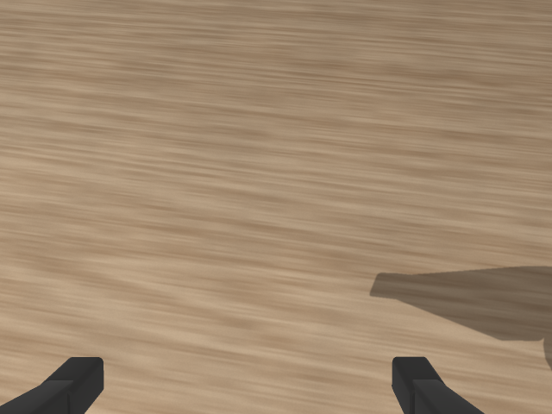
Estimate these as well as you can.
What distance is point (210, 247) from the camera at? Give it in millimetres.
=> 328 mm
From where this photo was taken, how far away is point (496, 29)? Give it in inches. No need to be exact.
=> 17 in
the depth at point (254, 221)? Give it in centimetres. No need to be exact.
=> 34 cm
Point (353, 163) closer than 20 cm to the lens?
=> no
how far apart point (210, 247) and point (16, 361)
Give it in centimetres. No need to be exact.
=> 11 cm
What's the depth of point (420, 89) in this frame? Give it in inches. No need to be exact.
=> 16 in
